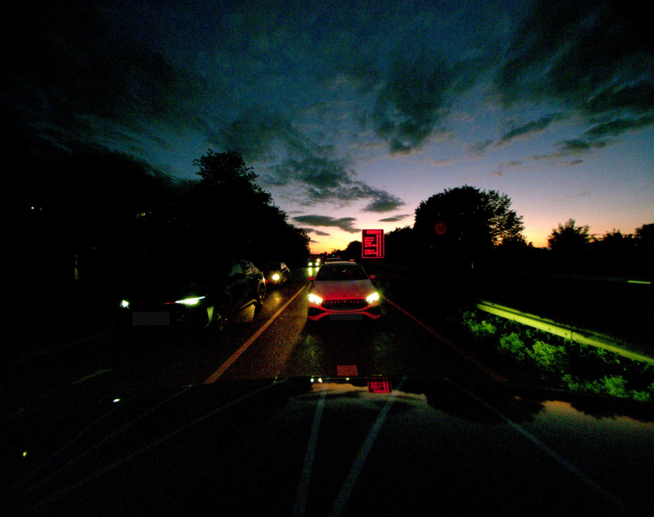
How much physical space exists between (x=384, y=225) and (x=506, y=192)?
16661 millimetres

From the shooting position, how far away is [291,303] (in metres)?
8.88

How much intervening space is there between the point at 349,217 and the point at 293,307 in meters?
19.3

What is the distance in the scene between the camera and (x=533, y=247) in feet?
195

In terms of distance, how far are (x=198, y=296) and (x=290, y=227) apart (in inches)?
2333

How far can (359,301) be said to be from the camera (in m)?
5.07

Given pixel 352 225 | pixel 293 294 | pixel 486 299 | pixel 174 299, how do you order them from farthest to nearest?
pixel 352 225 → pixel 293 294 → pixel 486 299 → pixel 174 299

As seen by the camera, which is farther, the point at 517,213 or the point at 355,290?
the point at 517,213

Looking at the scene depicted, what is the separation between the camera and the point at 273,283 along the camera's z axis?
1246cm

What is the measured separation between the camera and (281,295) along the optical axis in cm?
1102

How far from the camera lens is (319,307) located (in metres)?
5.10

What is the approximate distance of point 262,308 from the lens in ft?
25.5

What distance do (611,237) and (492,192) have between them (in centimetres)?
4223

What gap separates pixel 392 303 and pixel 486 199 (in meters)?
28.4

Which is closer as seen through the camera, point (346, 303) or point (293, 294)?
point (346, 303)

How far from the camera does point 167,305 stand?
13.9ft

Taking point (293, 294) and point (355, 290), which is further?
point (293, 294)

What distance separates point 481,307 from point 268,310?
5935mm

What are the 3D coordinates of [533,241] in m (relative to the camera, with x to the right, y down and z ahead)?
(55.32, -5.30, 62.09)

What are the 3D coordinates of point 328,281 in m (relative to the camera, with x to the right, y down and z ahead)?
(-0.01, 0.71, 8.04)

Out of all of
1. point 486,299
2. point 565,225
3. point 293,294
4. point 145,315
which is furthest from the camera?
point 565,225

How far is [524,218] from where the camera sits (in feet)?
91.7

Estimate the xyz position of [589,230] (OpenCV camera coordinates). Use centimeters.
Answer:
(3116, -368, 2740)
